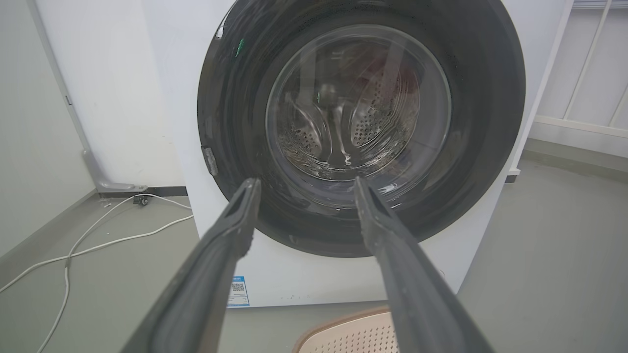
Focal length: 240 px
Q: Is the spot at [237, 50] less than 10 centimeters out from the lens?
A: No.
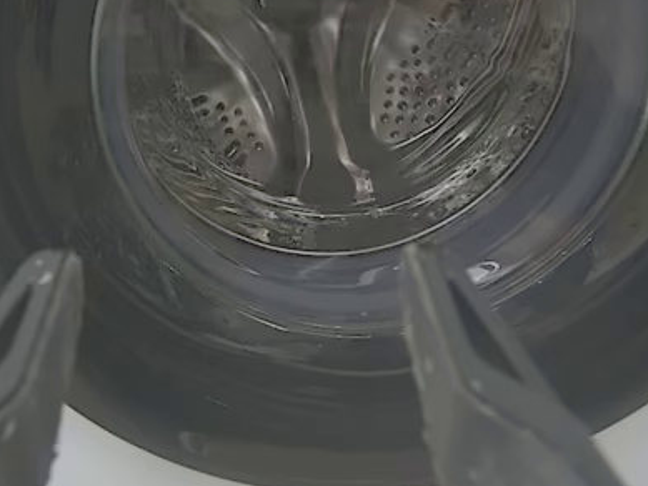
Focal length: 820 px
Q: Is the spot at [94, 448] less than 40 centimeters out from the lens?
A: No.
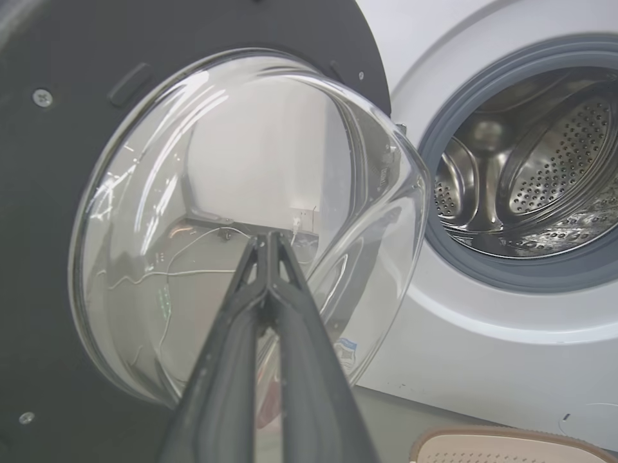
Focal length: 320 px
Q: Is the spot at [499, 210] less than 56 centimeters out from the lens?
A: No.
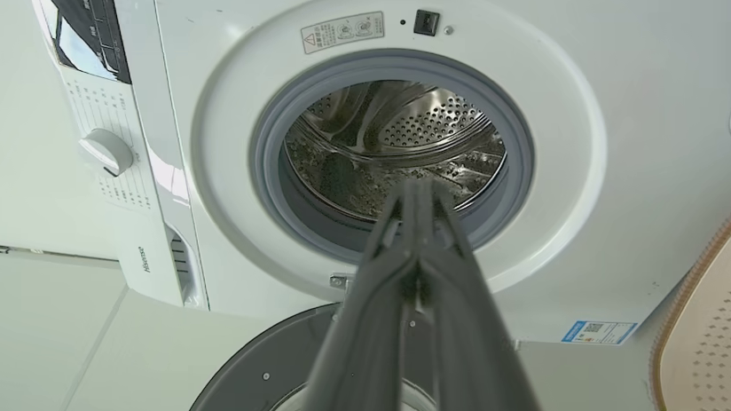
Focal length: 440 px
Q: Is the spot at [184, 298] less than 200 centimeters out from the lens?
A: Yes.
